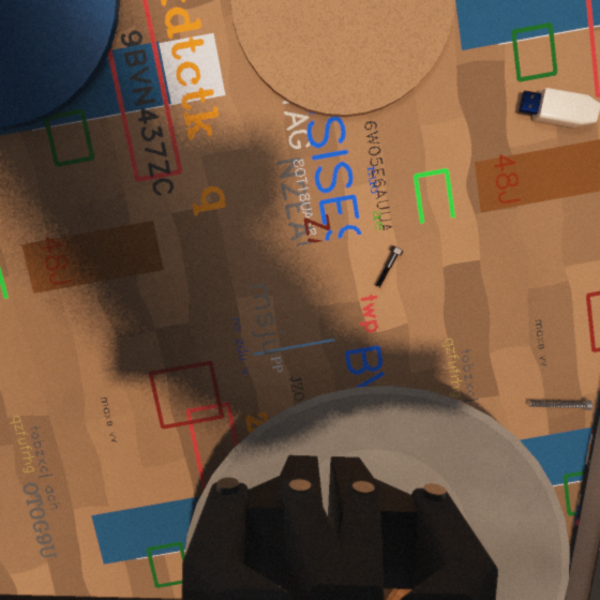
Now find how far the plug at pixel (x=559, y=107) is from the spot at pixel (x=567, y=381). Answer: Straight line: 11.3 centimeters.
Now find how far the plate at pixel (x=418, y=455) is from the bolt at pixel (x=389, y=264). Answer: Straight line: 8.3 centimeters.
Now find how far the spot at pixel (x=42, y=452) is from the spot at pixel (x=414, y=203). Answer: Straight line: 19.1 centimeters.
